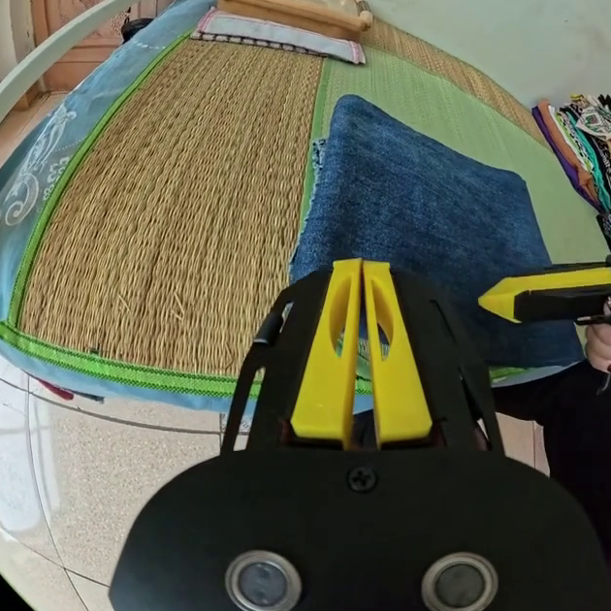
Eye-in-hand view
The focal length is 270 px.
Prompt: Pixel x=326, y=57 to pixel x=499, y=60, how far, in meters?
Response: approx 1.079 m

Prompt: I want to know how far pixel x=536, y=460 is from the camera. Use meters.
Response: Roughly 1.181 m.

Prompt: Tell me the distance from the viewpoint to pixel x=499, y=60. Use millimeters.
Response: I'd estimate 751 mm.

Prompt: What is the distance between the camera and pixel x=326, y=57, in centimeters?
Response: The depth is 53.2 cm.

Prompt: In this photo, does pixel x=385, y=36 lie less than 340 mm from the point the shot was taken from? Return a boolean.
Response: False

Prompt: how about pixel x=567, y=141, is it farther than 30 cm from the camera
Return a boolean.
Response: True

